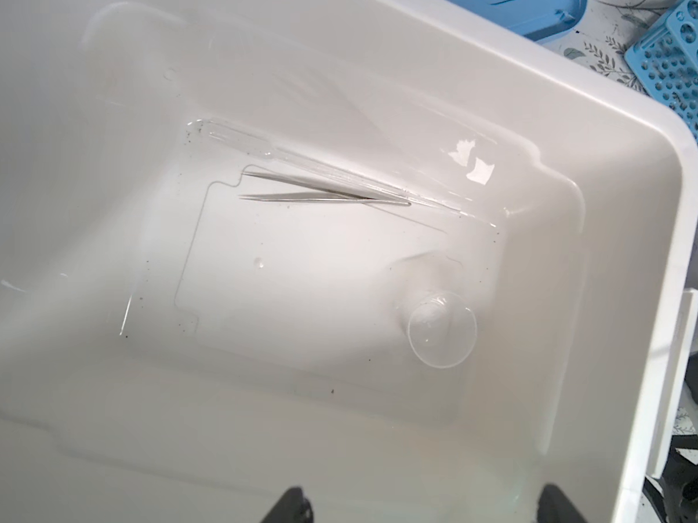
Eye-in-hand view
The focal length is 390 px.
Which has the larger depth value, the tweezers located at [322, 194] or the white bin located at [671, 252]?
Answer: tweezers
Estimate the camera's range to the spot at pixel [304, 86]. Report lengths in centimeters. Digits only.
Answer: 25.2
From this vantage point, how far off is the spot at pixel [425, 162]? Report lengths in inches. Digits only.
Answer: 11.5
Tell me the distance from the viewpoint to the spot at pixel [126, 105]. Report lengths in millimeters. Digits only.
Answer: 275
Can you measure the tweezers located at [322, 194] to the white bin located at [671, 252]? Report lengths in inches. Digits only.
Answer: 9.7
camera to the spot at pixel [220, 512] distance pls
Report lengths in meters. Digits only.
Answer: 0.179
